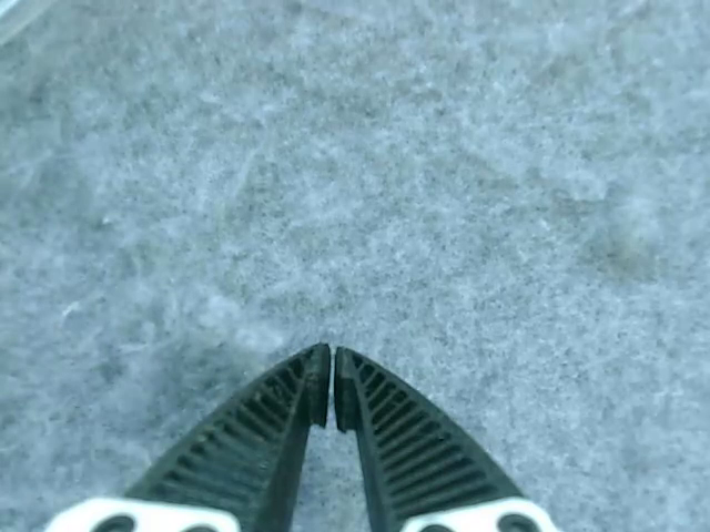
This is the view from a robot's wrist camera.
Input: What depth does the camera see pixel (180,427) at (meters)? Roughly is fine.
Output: 0.14
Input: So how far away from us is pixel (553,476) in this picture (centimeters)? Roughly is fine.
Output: 13
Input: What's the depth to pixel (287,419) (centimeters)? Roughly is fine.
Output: 10
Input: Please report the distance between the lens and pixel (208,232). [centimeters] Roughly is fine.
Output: 15
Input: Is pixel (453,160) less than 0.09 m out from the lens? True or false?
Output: False.
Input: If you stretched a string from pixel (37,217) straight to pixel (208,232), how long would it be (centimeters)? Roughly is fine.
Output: 5
